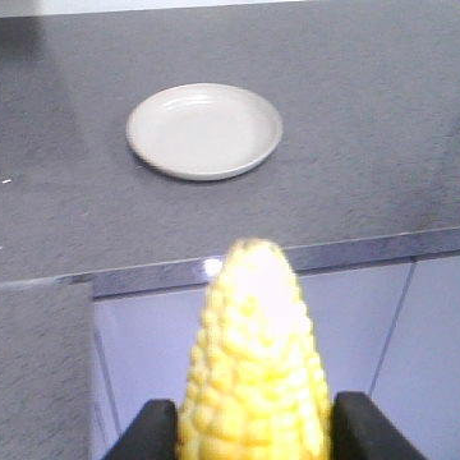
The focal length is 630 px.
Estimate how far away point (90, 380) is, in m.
0.60
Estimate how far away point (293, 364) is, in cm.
11.3
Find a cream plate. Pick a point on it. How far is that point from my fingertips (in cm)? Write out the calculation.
Where the fingertips would meet: at (254, 438), depth ≈ 12.0 cm
Cream plate: at (198, 130), depth ≈ 85.5 cm
Forward = object depth - fingertip depth = 85.5 - 12.0 = 73.5 cm
Right of the fingertips ≈ -7.3 cm
Down from the fingertips ≈ -23.2 cm
Distance = √(forward² + right² + down²) = √(73.5² + (-7.3)² + (-23.2)²) = 77.4 cm
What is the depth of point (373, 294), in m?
0.83
